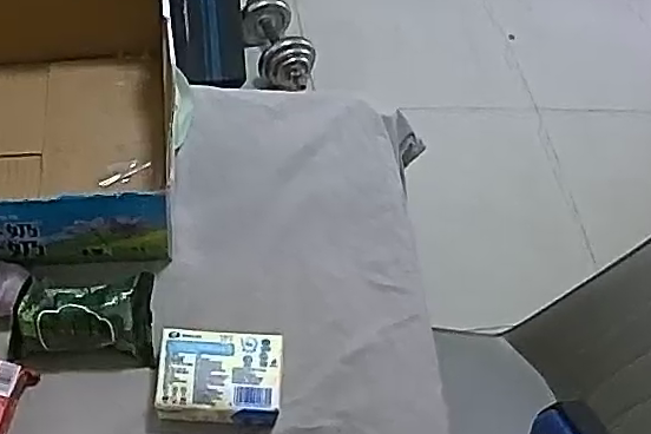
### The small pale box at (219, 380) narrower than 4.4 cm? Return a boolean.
False

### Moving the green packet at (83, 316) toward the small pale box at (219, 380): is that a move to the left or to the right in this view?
Right

